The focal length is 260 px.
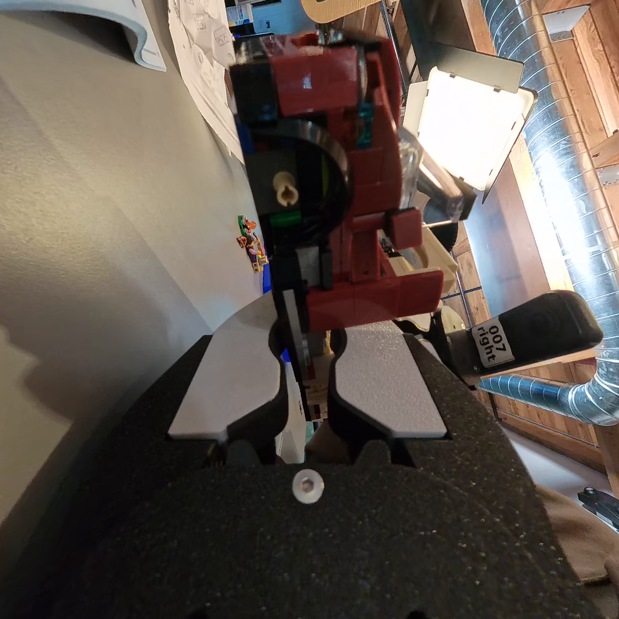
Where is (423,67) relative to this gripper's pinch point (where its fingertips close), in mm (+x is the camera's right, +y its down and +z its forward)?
(1076, -2277, 2307)

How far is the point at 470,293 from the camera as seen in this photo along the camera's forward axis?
396.6 centimetres

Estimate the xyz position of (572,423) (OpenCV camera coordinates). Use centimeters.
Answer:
(266.7, 115.4, 263.8)

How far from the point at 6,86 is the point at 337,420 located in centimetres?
12.4

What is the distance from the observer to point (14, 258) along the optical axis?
0.061 metres

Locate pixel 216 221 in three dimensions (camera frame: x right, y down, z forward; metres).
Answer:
(-0.086, -0.082, 0.242)

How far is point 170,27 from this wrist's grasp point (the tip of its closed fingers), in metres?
0.232

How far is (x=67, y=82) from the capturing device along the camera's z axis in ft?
0.293

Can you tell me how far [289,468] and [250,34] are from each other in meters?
3.573

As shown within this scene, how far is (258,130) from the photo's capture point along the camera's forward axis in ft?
0.205

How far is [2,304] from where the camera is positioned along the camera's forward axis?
2.22 inches

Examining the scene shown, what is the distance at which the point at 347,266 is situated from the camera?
0.084m

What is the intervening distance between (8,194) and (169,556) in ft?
0.282

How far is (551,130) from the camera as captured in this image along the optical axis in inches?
64.21

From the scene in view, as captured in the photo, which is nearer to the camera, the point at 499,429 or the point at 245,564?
the point at 245,564

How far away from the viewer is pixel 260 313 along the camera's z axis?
105mm

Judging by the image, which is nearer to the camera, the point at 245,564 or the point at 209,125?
the point at 245,564

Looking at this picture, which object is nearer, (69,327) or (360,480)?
(360,480)

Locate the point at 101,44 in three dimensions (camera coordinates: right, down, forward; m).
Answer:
(-0.091, -0.116, 0.113)

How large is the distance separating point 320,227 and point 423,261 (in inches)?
2.07

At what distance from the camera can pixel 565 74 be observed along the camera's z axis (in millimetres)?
2048

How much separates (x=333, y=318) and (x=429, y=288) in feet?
0.113

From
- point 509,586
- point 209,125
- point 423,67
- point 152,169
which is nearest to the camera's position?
point 509,586

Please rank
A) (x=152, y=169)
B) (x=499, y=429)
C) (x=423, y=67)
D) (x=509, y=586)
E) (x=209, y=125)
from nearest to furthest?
(x=509, y=586), (x=499, y=429), (x=152, y=169), (x=209, y=125), (x=423, y=67)

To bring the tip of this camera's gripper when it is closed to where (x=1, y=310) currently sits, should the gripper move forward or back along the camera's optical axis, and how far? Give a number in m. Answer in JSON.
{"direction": "back", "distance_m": 0.088}

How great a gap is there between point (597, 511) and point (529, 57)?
10.633ft

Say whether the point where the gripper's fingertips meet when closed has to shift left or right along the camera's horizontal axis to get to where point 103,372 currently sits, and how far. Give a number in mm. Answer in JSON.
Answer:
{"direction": "left", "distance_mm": 62}
